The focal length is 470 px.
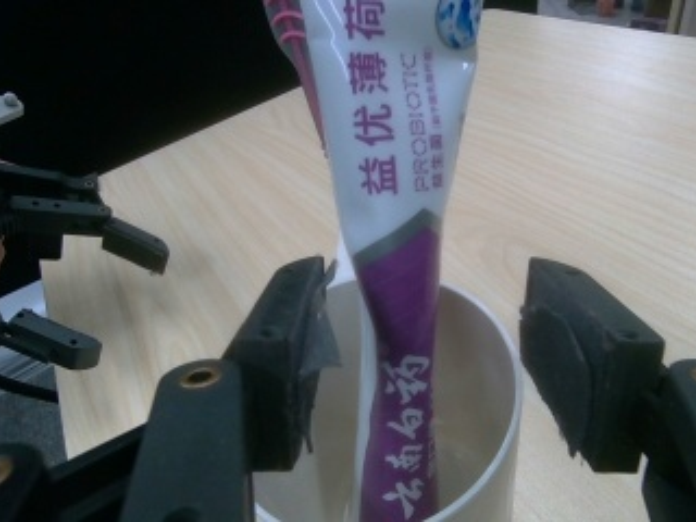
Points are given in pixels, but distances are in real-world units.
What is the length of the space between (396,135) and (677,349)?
19.1 cm

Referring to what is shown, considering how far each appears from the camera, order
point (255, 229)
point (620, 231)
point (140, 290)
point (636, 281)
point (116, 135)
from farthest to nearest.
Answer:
1. point (116, 135)
2. point (255, 229)
3. point (140, 290)
4. point (620, 231)
5. point (636, 281)

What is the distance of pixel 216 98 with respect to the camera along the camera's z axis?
0.637m

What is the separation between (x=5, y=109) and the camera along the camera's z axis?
23.2 centimetres

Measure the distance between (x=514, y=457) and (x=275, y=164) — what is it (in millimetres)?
365

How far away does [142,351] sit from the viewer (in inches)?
11.37

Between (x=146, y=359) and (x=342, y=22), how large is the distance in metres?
0.245

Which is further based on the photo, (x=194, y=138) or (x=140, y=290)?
(x=194, y=138)

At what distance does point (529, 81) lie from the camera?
433 mm

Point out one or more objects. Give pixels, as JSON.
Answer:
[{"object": "white cup", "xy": [488, 357]}]

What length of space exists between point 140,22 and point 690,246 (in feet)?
1.937

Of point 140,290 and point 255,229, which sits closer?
point 140,290

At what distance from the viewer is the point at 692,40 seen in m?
0.424

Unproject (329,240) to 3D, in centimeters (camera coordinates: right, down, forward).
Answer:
(-1.2, -1.4, 32.6)

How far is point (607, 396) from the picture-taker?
7.0 centimetres

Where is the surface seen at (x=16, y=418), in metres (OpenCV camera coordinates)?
(-0.717, 0.343, 1.075)

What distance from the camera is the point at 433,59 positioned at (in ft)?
0.322

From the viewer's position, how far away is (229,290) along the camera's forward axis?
0.311 m
